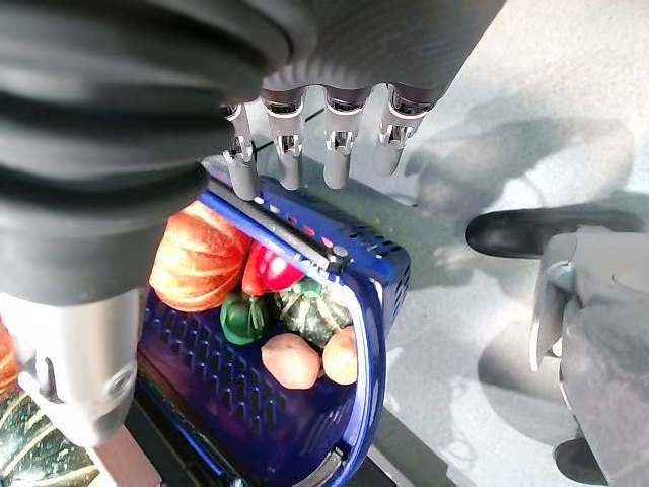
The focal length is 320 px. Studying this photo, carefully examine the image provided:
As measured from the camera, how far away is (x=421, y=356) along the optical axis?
2.015 feet

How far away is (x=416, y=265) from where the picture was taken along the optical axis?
57.9 cm

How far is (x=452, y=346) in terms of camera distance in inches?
22.88

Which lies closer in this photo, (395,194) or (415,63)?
(415,63)

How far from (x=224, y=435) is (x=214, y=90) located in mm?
428

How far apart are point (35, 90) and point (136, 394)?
462mm

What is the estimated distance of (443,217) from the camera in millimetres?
540

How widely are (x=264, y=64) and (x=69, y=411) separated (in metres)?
0.08

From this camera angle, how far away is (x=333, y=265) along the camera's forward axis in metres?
0.24

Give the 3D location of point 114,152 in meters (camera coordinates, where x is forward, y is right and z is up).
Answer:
(0.044, -0.027, 0.015)

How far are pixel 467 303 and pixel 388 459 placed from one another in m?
0.39

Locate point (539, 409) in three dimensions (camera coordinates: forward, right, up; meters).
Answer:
(0.537, 0.384, -0.248)

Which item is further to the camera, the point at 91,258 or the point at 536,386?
the point at 536,386

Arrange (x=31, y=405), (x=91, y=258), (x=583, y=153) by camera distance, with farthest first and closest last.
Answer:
(x=583, y=153) → (x=31, y=405) → (x=91, y=258)

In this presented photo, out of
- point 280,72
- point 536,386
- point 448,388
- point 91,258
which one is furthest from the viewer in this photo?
point 448,388

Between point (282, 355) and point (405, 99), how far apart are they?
405 mm

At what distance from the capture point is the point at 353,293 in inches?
9.33

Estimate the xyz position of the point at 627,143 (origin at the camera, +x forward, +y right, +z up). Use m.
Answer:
(0.417, 0.417, 0.154)

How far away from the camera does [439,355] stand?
597 millimetres

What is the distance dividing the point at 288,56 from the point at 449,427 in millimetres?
713

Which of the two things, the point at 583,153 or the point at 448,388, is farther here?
the point at 448,388

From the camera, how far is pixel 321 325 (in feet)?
1.57

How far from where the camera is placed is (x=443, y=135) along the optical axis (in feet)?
1.69
